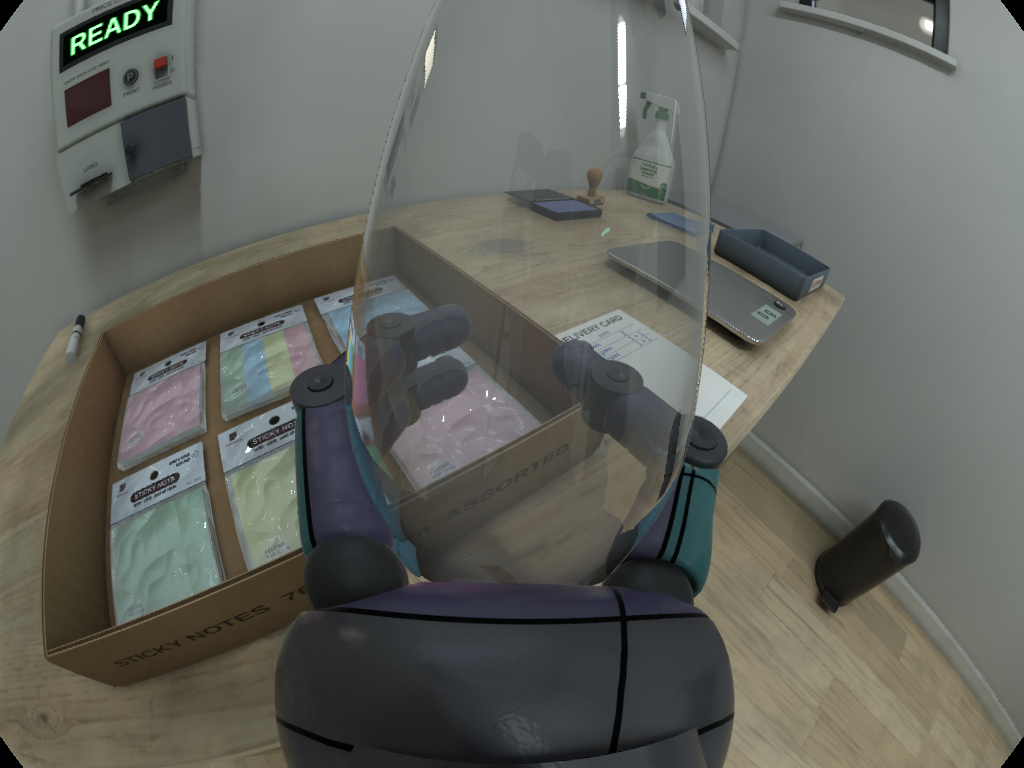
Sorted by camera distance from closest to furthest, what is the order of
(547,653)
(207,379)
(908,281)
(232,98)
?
(547,653)
(207,379)
(232,98)
(908,281)

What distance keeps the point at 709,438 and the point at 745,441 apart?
1612 mm

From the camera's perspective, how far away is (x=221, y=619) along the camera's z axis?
92mm

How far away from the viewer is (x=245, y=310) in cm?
28.1

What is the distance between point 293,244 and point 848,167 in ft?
4.67

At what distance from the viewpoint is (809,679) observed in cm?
64.6

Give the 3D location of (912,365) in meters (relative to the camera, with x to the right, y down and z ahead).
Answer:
(1.259, -0.058, 0.690)

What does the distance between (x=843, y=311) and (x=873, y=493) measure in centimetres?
69.3

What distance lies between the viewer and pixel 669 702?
0.02m

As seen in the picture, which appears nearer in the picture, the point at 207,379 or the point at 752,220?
the point at 207,379

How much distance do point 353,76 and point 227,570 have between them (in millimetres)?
627

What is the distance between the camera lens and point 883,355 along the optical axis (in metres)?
0.78

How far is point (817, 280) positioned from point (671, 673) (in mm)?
697

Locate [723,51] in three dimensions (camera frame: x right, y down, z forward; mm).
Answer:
(676, -1062, 719)

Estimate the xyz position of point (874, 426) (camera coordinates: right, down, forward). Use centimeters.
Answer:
(124.9, 14.6, 85.4)

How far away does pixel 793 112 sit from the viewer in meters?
0.73

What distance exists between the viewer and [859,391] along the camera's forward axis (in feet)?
2.90

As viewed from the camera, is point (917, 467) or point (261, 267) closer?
point (261, 267)

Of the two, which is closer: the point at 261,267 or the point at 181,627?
the point at 181,627

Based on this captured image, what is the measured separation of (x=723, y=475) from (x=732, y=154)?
1203 millimetres

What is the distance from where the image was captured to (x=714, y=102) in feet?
2.79

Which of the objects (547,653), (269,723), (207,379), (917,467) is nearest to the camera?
(547,653)

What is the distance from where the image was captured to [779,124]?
78.9 cm
